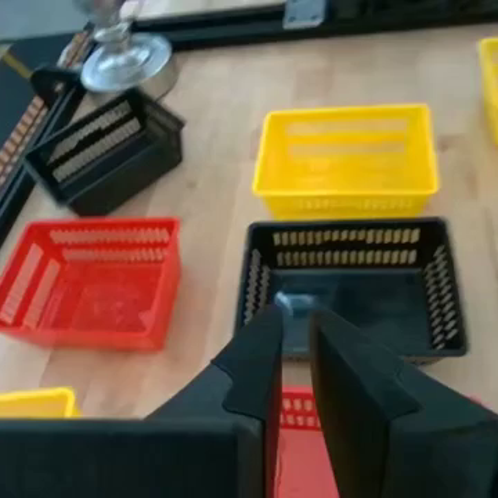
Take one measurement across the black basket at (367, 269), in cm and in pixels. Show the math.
Physical size ≈ 15.3 cm
Edge pixels: (241, 291), (458, 291)
Size in pixels = 458 - 241 = 217 px
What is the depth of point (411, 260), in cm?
36.9
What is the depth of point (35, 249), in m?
0.415
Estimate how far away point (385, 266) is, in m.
0.378
